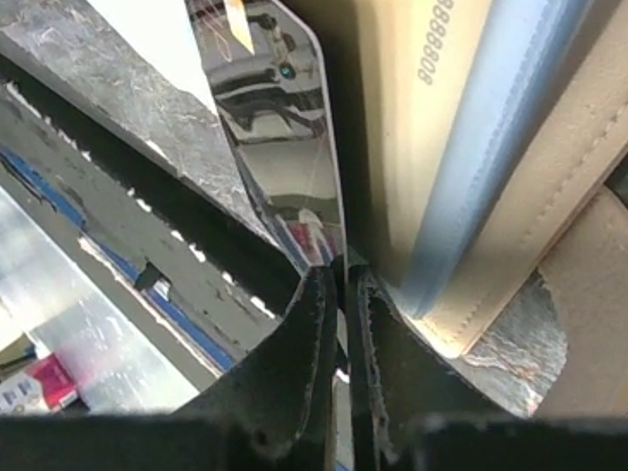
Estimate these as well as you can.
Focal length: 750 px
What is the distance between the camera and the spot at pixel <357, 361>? 3.8 in
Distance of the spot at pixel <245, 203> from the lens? 7.8 in
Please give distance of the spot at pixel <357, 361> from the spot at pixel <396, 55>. 1.7 in
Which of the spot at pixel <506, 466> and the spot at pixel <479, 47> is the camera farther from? the spot at pixel <479, 47>
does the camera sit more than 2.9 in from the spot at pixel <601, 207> yes
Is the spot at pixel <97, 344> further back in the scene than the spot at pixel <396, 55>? yes
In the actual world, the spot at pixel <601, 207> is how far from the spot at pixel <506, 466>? 2.9 in
